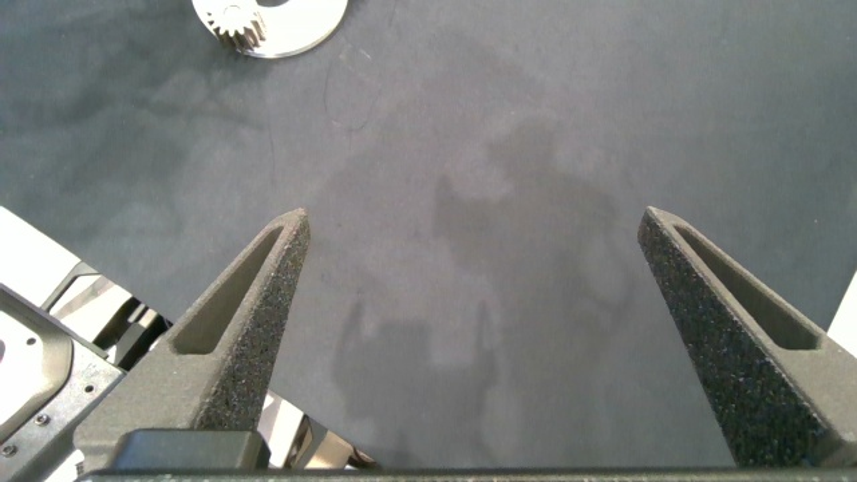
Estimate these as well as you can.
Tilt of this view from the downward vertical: 9 deg
